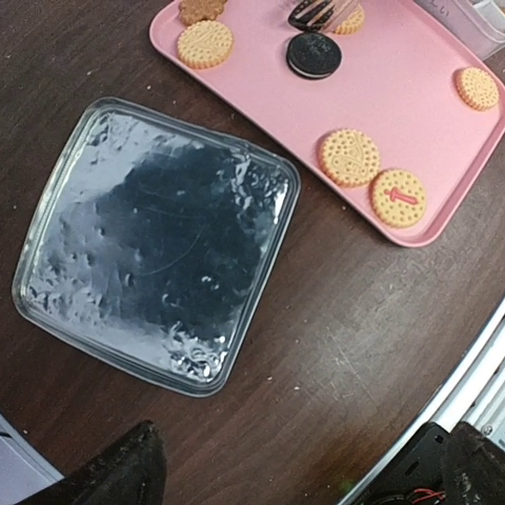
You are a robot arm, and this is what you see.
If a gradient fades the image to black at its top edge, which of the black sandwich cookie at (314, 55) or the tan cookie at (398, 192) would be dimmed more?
the black sandwich cookie
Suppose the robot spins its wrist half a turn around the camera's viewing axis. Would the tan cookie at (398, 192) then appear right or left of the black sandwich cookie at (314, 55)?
left
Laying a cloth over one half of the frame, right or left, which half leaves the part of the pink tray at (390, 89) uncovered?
left
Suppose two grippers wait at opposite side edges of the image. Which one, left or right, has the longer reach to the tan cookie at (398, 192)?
left
